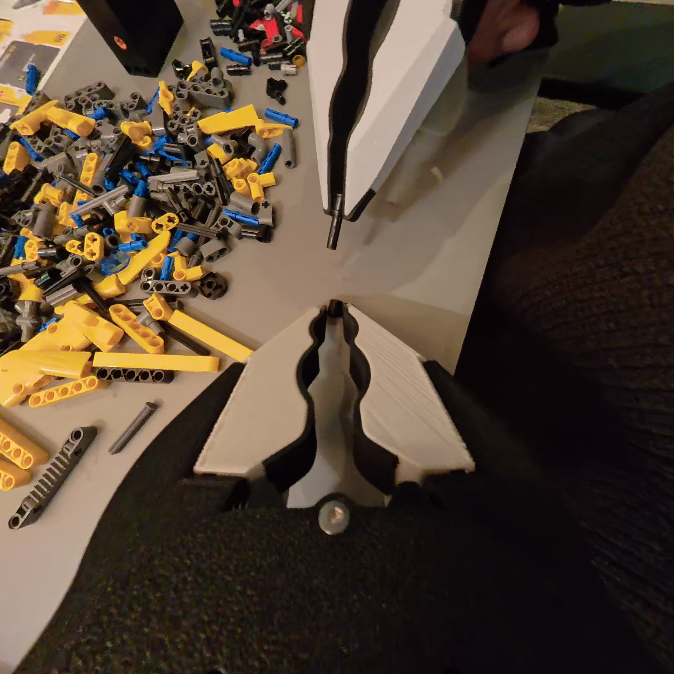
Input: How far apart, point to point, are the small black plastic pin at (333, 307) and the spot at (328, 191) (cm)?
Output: Roughly 5.6 cm in a straight line.
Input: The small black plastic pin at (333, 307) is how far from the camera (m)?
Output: That's 0.153 m.
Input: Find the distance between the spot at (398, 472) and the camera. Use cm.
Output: I'd say 6.7 cm.
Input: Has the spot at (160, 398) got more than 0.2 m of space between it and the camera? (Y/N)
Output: N
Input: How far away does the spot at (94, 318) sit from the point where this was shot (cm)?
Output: Close to 15.8 cm.
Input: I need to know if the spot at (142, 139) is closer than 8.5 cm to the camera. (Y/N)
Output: N
